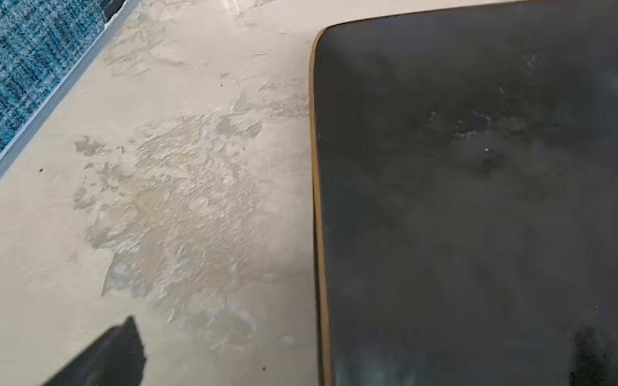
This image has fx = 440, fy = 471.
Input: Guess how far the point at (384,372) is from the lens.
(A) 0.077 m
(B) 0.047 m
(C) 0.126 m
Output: (C)
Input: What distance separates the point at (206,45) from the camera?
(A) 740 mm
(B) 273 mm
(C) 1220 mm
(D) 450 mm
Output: (B)
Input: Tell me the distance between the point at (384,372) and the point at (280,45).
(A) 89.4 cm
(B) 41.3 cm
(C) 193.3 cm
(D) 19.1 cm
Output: (D)
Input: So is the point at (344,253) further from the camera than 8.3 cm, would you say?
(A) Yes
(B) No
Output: (A)
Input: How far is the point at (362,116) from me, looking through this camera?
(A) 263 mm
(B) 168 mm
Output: (B)
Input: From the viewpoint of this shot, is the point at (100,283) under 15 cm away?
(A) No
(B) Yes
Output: (A)
